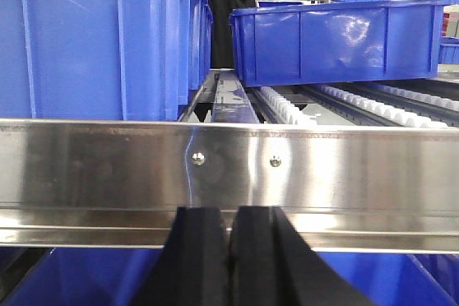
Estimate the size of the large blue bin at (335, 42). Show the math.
True span ≈ 43.8 cm
Edges: (235, 47), (439, 37)
Span in the image = √((439 − 235)² + (47 − 37)²) = 204 px
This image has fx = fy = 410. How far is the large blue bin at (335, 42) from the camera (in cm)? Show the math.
Distance = focal length × true span / span in the image = 410 × 43.8 / 204 = 88.0 cm
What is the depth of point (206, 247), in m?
0.091
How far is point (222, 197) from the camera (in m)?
0.306
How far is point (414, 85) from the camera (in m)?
0.930
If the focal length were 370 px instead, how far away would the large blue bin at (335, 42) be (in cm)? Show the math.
Distance = focal length × true span / span in the image = 370 × 43.8 / 204 = 79.4 cm
